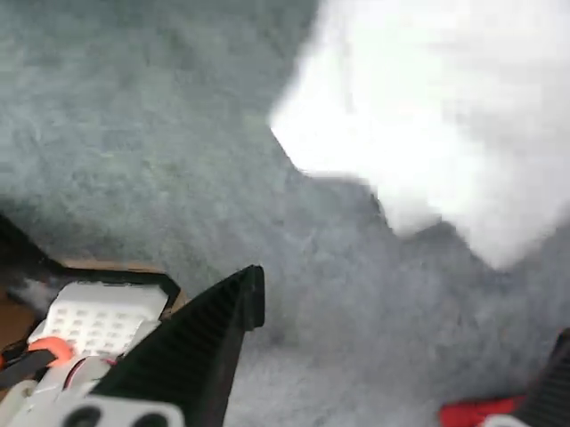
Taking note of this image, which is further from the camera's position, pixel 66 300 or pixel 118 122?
pixel 66 300

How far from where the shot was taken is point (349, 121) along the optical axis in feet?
0.498

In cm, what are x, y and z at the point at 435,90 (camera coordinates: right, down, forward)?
(5.0, -4.4, 14.2)

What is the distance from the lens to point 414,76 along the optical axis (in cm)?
14.0

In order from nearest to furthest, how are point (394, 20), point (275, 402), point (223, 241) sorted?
point (394, 20) < point (223, 241) < point (275, 402)

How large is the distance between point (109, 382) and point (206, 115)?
106mm

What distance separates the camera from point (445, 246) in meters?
0.179

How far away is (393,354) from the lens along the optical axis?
22.1 centimetres

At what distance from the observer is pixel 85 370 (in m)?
0.214

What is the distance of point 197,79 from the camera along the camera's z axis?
5.89 inches

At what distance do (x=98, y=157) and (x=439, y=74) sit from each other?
0.140 meters

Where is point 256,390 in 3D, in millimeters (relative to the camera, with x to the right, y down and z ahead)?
(-24, 112, 254)

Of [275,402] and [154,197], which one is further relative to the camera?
[275,402]

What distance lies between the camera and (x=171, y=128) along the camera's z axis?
0.162m

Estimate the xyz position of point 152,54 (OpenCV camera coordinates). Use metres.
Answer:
(-0.051, -0.058, 0.146)

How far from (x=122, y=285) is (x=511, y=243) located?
189mm

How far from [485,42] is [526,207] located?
7.0 centimetres

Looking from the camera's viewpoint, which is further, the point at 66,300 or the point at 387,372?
the point at 387,372

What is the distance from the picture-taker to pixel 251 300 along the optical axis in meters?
0.119

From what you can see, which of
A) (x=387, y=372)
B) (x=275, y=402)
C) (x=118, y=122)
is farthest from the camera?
(x=275, y=402)

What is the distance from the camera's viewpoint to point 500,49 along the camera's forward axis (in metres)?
0.133

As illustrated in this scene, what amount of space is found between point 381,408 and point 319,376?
4.8cm

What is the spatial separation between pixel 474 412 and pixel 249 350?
13.2cm
